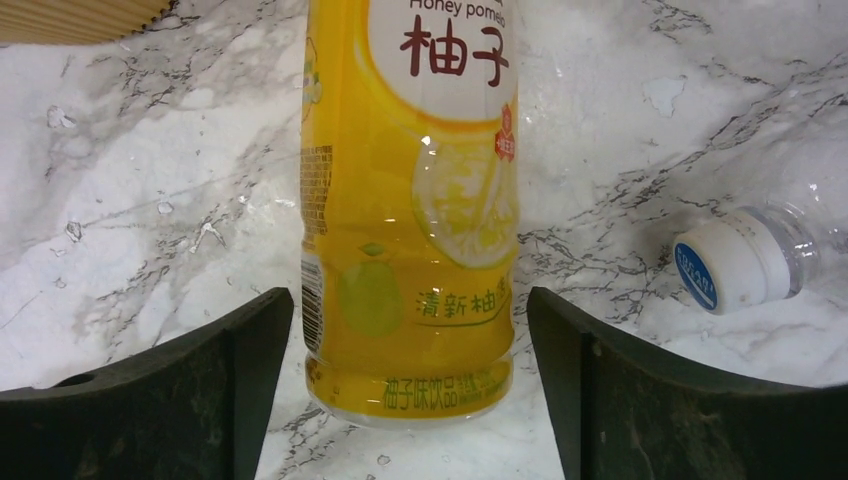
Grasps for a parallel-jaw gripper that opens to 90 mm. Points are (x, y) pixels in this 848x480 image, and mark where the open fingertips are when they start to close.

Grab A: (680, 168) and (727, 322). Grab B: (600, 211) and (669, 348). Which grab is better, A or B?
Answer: A

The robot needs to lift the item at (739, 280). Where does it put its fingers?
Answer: [[702, 319], [726, 177]]

